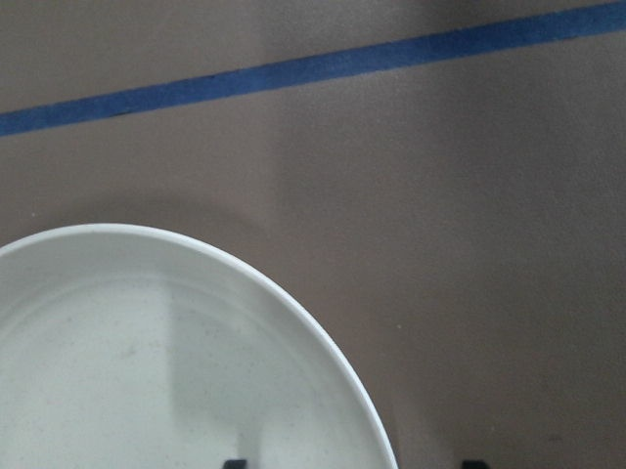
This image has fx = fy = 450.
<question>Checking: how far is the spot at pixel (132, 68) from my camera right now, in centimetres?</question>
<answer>It's about 18.5cm away.</answer>
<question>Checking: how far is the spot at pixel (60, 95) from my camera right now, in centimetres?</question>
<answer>It's about 19.0cm away.</answer>
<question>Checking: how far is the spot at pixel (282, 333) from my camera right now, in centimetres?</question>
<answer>It's about 15.7cm away.</answer>
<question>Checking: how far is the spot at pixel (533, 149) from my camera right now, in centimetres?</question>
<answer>It's about 15.7cm away.</answer>
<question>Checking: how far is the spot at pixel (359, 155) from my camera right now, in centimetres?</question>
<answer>It's about 16.7cm away.</answer>
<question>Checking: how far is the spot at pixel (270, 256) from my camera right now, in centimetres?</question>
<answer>It's about 17.2cm away.</answer>
